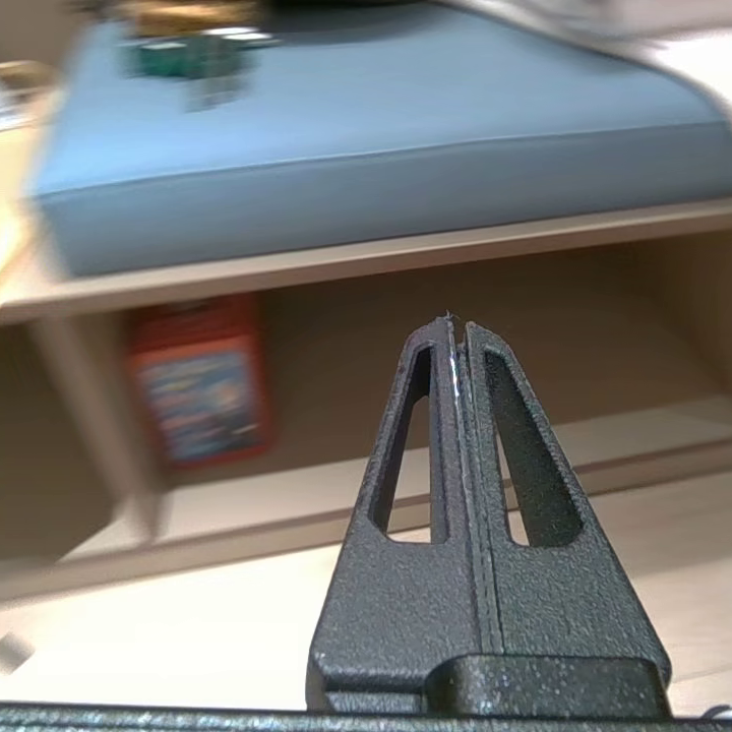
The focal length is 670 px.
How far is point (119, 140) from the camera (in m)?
0.533
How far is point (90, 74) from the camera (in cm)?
62.3
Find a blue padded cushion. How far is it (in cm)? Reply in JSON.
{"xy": [420, 123], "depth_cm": 55.8}
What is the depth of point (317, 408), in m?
0.924
